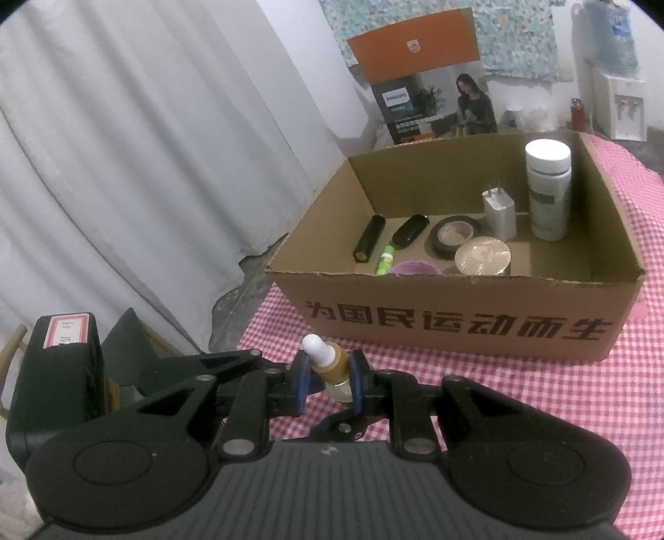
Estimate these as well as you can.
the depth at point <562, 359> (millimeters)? Around 205 mm
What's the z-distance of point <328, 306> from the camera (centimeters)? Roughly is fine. Around 29 cm
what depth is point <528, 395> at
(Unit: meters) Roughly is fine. Around 0.20 m
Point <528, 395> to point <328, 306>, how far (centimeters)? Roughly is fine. Around 20 cm
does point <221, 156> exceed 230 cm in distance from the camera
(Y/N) N
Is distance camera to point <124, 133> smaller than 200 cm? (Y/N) Y
